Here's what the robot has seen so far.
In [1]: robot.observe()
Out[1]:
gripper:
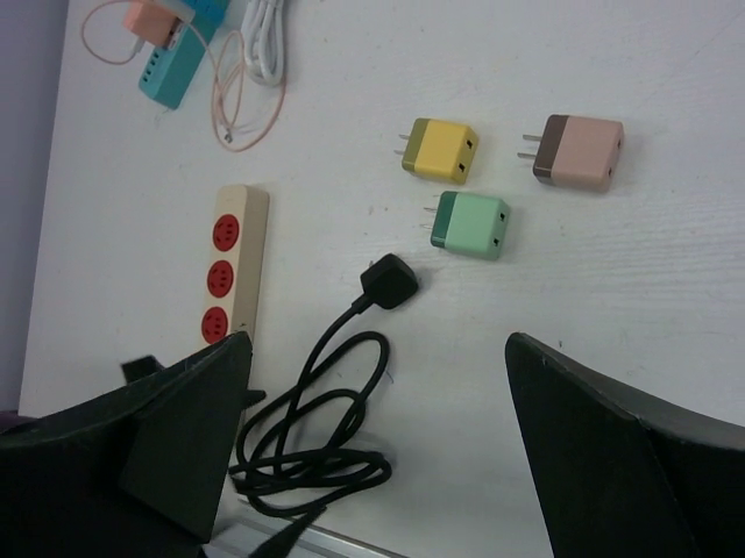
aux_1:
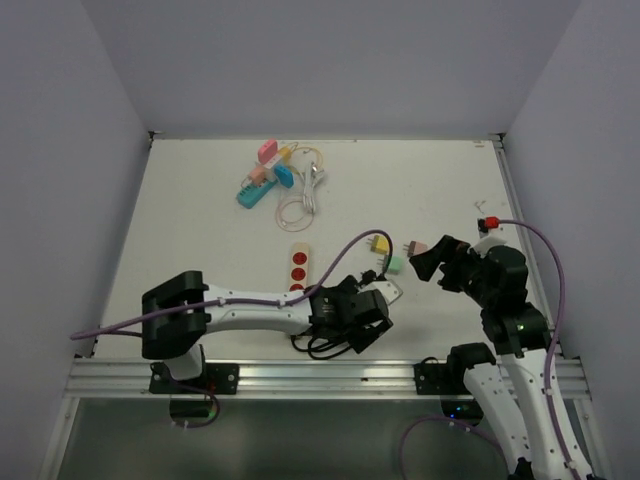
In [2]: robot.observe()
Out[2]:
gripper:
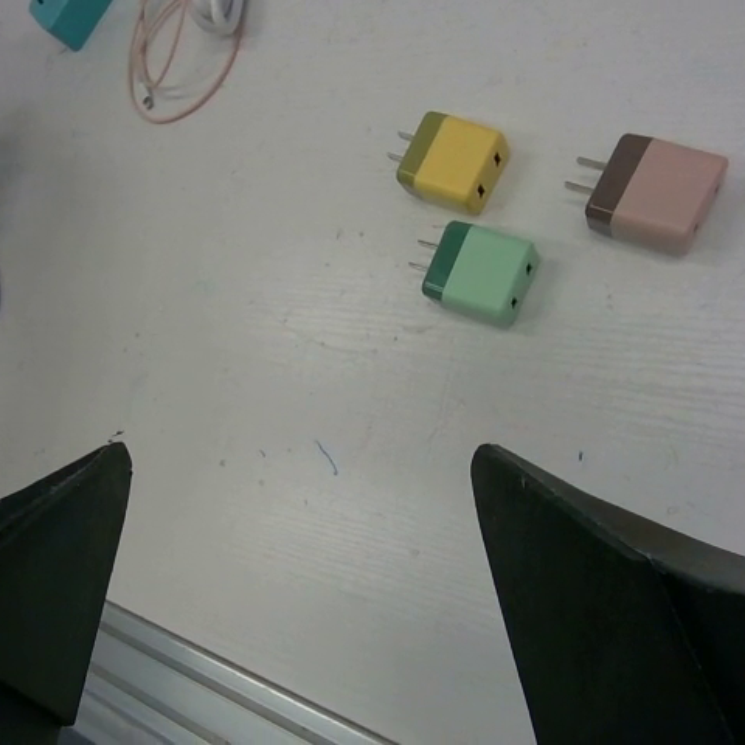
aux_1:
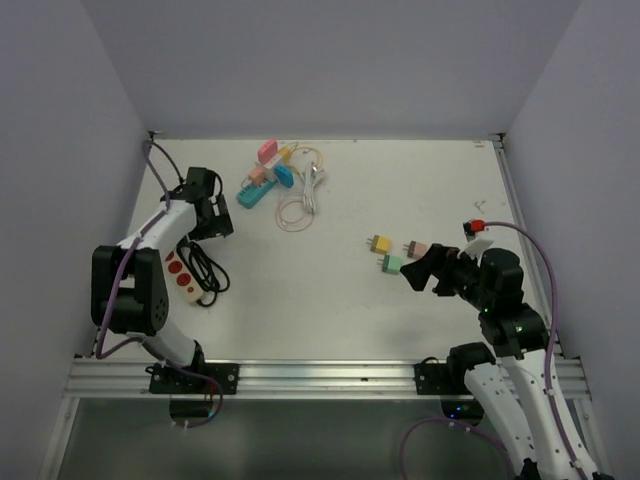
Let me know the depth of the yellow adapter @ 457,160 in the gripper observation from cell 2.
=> 0.309 m.
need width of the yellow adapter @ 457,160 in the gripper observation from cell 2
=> 0.049 m.
